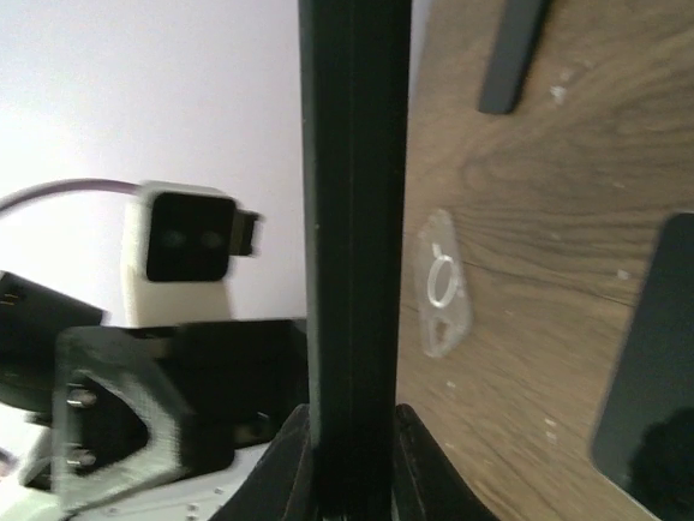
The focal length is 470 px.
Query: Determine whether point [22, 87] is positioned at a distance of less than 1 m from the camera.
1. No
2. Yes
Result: 2
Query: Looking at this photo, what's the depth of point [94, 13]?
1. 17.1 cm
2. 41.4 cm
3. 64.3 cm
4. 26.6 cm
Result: 3
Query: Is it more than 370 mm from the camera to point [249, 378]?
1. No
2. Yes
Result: 1
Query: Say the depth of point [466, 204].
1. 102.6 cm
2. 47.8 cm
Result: 2
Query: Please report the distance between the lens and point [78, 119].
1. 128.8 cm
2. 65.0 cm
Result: 2
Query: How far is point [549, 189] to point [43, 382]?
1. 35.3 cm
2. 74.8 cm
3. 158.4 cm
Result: 1
